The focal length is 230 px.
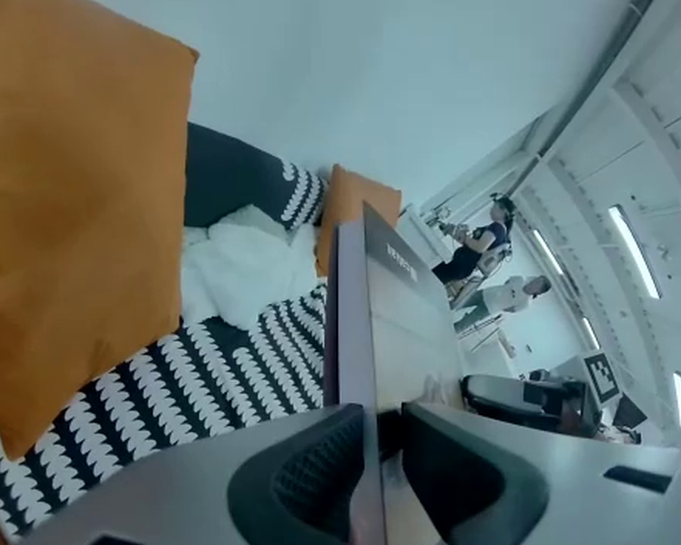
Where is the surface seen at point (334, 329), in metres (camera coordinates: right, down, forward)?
(-0.004, 0.030, 0.124)

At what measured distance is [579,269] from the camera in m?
3.590

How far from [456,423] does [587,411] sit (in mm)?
213

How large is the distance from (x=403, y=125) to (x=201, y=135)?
2.411 ft

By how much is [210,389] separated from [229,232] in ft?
1.221

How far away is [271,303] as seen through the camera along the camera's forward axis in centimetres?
67.8

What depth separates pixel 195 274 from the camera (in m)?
0.510

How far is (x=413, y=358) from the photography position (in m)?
0.129

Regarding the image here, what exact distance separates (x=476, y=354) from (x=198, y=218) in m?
4.664

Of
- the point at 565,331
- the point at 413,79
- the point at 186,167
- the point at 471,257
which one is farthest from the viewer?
the point at 565,331

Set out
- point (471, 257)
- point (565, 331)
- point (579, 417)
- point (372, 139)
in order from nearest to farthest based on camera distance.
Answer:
1. point (579, 417)
2. point (372, 139)
3. point (471, 257)
4. point (565, 331)

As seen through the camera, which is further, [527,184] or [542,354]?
[542,354]

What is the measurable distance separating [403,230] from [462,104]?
1.014m

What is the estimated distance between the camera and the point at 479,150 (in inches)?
57.75

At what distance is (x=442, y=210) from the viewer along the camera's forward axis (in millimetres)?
2134

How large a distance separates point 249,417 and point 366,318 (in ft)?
1.510

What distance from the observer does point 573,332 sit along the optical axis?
4.198 m

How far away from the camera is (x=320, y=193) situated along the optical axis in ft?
2.736

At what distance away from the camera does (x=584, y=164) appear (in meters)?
1.957

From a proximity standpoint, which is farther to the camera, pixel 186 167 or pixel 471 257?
pixel 471 257

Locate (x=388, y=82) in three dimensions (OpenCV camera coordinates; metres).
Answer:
(0.123, -0.584, 0.606)

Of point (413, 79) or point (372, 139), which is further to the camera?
point (372, 139)

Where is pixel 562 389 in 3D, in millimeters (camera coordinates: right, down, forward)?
(210, 113, 148)
